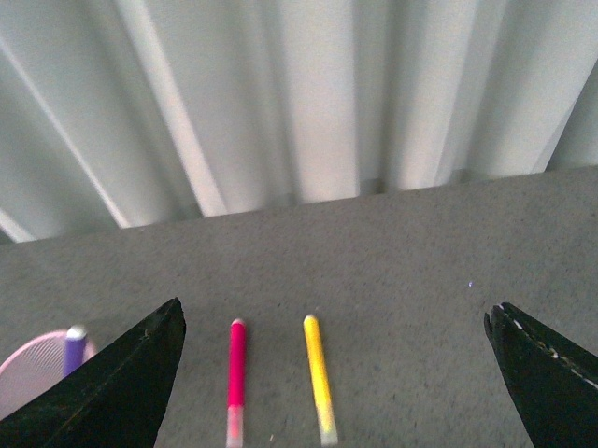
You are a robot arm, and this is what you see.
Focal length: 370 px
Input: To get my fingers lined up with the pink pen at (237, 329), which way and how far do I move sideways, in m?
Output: Left: 0.079 m.
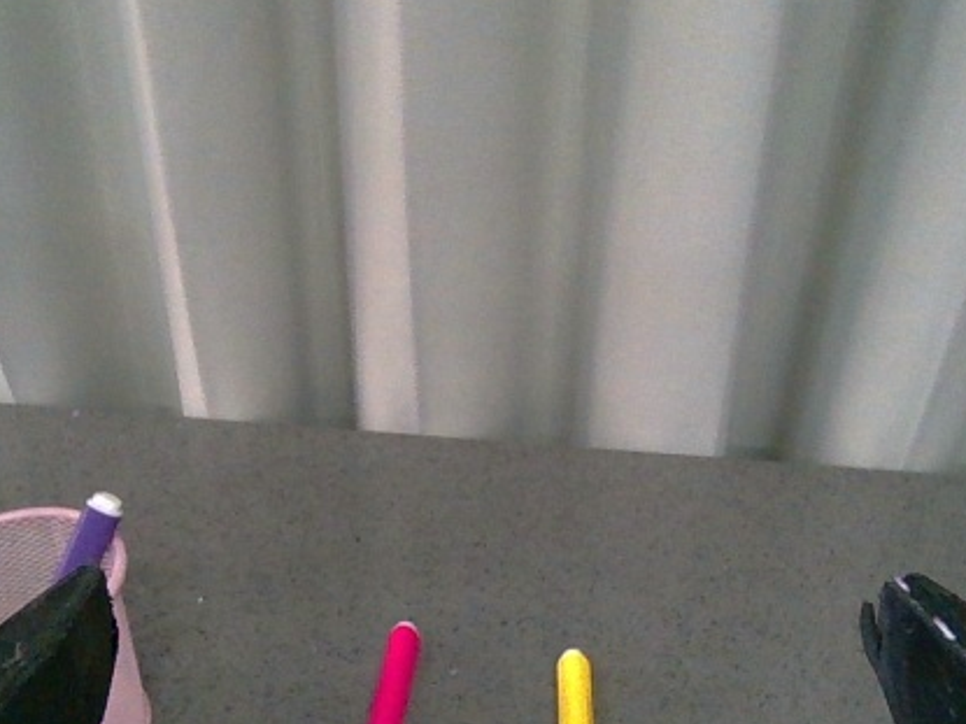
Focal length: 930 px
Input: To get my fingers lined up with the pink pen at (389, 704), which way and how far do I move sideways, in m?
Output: Left: 0.015 m.
